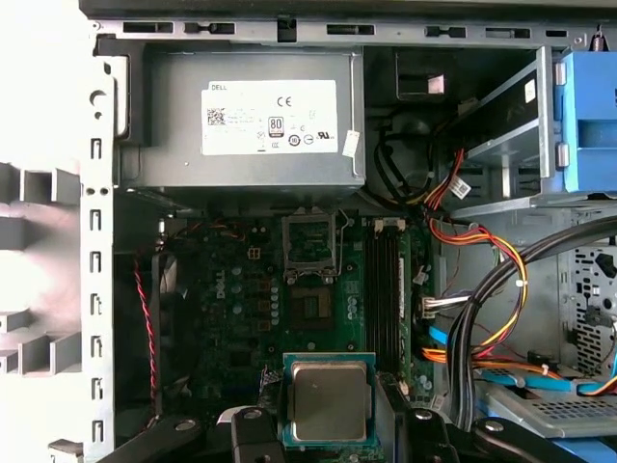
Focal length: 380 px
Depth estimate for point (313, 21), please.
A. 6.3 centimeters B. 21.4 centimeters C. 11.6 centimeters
B. 21.4 centimeters
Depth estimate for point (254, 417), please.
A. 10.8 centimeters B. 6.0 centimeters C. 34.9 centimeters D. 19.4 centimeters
A. 10.8 centimeters
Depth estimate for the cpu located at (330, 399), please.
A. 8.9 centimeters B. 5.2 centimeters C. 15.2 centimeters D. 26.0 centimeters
C. 15.2 centimeters
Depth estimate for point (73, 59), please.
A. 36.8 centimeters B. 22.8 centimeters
A. 36.8 centimeters
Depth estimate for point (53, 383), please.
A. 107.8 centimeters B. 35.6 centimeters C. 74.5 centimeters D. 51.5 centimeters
B. 35.6 centimeters
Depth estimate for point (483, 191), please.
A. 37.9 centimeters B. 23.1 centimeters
A. 37.9 centimeters
